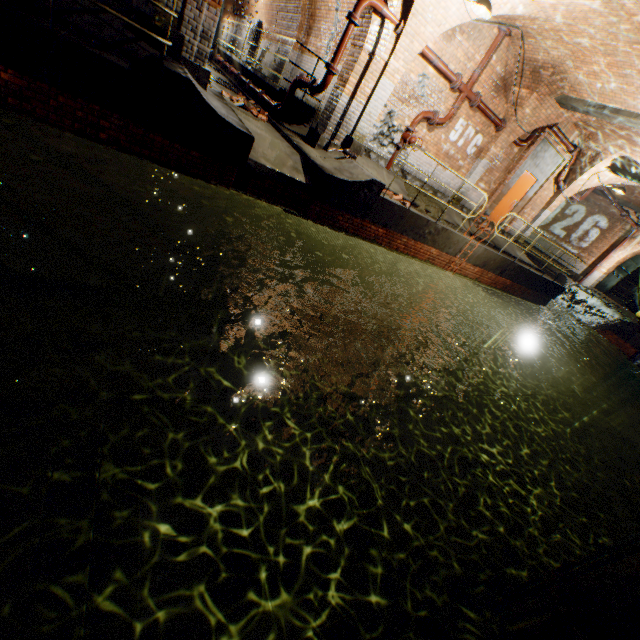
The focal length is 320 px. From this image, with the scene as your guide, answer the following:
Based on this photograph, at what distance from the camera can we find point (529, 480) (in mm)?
11359

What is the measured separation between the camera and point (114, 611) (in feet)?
13.8

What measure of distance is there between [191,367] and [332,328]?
474 cm

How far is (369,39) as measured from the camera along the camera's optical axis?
25.3ft

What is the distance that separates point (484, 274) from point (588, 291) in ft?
45.0

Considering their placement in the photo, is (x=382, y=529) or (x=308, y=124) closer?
(x=382, y=529)

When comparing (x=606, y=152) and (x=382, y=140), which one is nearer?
(x=382, y=140)

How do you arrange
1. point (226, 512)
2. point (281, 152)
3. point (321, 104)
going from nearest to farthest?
point (226, 512)
point (281, 152)
point (321, 104)

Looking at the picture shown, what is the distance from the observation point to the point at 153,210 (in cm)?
640

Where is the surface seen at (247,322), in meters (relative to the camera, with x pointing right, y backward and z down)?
(-2.04, -8.99, 0.07)

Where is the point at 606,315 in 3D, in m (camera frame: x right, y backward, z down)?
(15.68, -17.52, -0.25)

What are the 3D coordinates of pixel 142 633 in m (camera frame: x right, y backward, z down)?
(-2.34, -4.22, 4.14)

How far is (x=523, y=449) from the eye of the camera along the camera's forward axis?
1271 centimetres

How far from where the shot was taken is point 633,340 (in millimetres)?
16531

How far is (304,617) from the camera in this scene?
5215 millimetres

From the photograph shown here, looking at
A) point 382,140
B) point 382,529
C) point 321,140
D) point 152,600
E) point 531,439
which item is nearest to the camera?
point 152,600

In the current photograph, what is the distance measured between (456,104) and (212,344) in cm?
978

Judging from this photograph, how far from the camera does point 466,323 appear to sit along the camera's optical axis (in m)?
14.2

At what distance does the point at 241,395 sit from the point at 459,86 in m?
10.4

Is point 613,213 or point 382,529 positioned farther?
point 613,213

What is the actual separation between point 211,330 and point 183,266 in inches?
69.9

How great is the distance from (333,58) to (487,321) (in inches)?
476

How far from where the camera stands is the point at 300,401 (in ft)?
28.5
